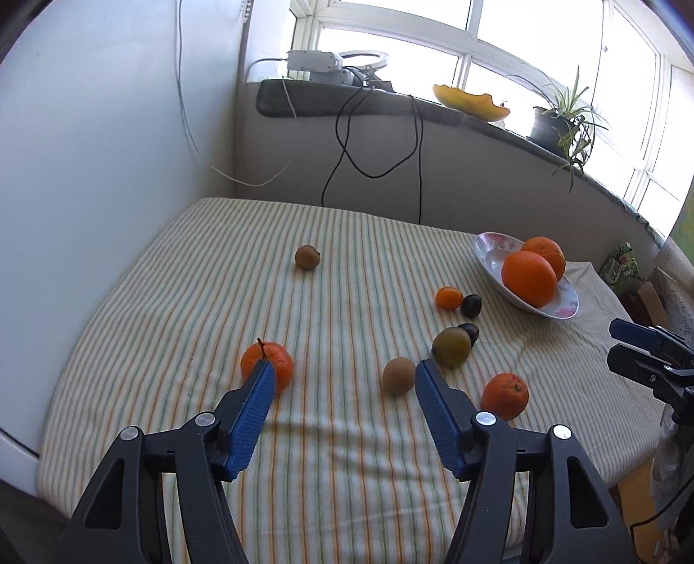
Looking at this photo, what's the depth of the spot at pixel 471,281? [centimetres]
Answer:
32.4 centimeters
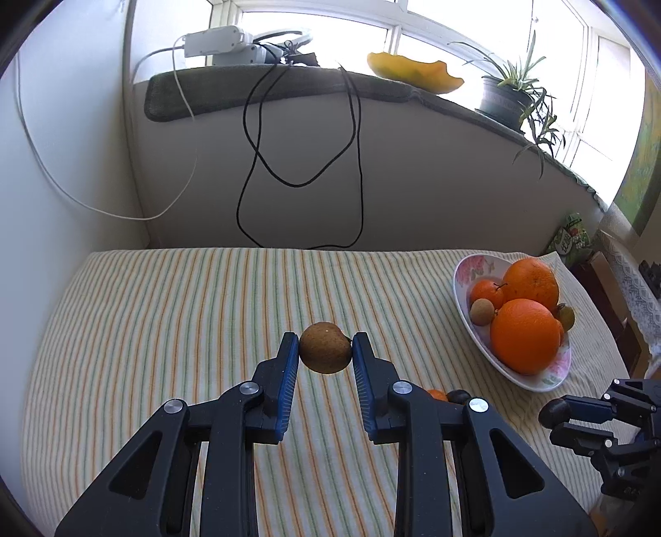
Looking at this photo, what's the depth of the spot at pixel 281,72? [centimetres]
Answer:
27.1 centimeters
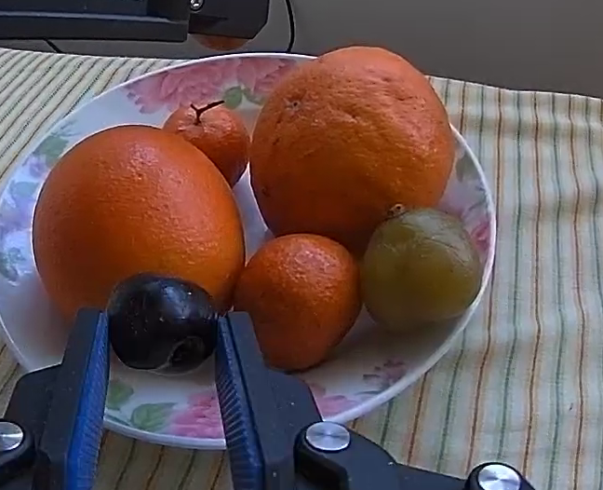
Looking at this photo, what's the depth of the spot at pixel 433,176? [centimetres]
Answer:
16.8 centimeters
